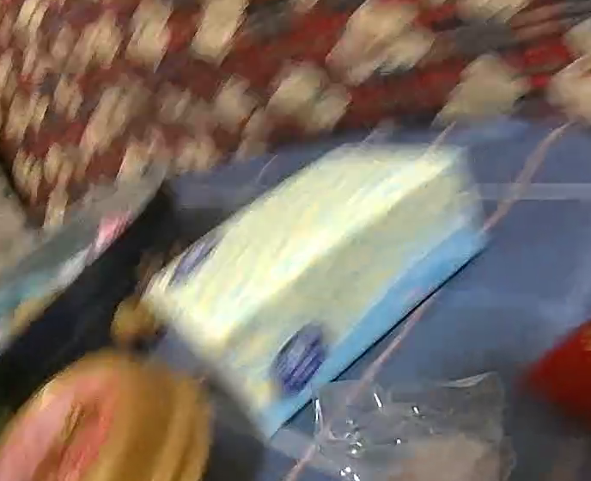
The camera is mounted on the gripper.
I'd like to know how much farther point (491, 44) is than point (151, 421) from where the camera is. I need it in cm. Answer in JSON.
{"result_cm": 17.3}
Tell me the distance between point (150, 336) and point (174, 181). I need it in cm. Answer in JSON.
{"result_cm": 42.5}
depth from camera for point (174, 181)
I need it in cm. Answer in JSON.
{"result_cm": 69.6}
